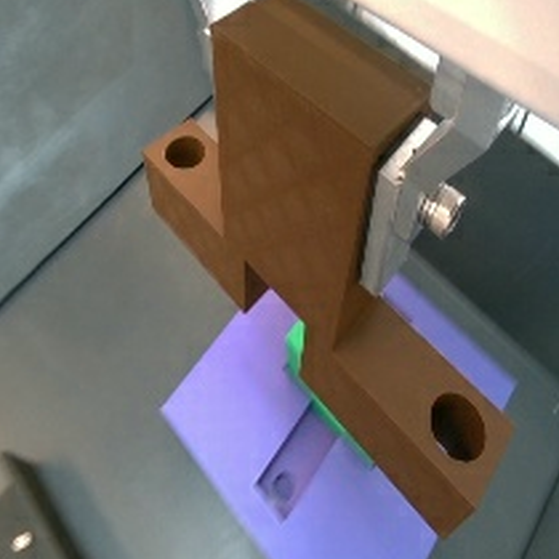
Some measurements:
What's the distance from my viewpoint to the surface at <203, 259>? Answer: 19.6 cm
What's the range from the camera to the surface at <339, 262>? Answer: 12.3 cm
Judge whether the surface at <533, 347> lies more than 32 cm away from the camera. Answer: yes
